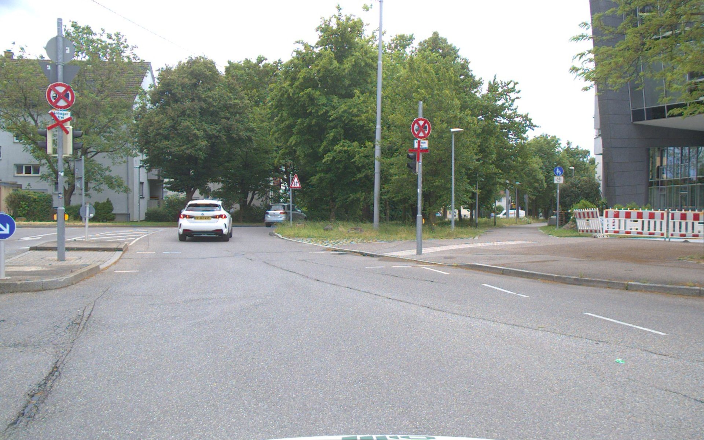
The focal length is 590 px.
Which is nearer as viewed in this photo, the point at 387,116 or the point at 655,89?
the point at 655,89

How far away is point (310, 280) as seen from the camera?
11312mm

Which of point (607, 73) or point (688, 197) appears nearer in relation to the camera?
point (607, 73)

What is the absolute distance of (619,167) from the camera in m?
34.3

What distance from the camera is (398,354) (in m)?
5.85

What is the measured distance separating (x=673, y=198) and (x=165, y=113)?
37.0m

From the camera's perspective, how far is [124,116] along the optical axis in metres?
46.6

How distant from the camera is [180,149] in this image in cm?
3899

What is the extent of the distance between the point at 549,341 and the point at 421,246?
40.2ft

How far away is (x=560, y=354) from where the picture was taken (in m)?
5.90

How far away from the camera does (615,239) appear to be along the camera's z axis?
20.7 m

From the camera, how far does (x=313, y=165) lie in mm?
33368

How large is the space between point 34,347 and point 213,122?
121 feet

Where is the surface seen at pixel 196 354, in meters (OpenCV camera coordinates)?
(-1.61, 1.32, 5.93)

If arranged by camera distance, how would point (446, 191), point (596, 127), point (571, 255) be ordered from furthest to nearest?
point (596, 127) > point (446, 191) > point (571, 255)

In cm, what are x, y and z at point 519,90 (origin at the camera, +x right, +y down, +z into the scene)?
(1238, -920, 4534)

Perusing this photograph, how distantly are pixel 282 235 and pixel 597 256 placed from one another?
14.8 m

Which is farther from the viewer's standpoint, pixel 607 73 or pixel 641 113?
pixel 641 113

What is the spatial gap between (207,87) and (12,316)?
116 ft

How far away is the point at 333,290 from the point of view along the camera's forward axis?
1011 cm

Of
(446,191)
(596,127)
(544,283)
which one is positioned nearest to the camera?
(544,283)

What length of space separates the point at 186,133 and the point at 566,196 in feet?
81.2

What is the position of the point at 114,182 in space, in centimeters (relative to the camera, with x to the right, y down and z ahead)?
(-2123, -279, 5179)
